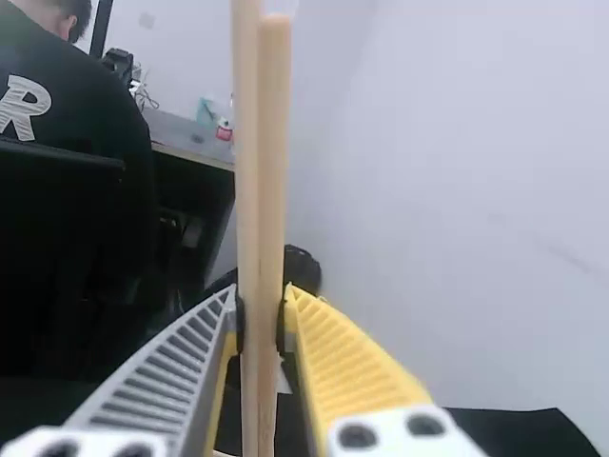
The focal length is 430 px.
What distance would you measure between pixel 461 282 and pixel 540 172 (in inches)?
10.34

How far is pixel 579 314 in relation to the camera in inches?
28.05

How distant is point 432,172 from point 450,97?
0.184 metres

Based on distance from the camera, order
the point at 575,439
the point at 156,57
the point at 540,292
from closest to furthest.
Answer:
the point at 575,439 < the point at 540,292 < the point at 156,57

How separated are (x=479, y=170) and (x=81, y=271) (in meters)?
0.784

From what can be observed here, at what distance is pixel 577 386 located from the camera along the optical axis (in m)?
0.693

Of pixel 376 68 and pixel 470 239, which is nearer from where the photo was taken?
pixel 470 239

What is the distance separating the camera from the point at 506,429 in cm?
60.6

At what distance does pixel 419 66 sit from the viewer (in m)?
1.152

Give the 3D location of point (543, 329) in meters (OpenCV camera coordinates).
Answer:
(0.435, 0.186, 0.754)

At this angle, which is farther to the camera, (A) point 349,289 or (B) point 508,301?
(A) point 349,289

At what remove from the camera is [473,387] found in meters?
0.841

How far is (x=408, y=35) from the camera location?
1.211 m

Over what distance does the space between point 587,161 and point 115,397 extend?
0.872 metres

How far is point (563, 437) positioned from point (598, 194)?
0.390 meters

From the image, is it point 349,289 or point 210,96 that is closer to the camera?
point 349,289

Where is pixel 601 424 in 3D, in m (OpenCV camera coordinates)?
(0.471, 0.308, 0.654)

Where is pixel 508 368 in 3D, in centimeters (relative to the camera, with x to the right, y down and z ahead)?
(39.3, 26.7, 79.3)

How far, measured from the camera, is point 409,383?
0.288 feet

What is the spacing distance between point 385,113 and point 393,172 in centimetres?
19.2

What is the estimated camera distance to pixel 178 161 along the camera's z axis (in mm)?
1581

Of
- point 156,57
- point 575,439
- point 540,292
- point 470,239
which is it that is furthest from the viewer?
point 156,57

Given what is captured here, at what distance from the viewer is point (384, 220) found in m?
1.145
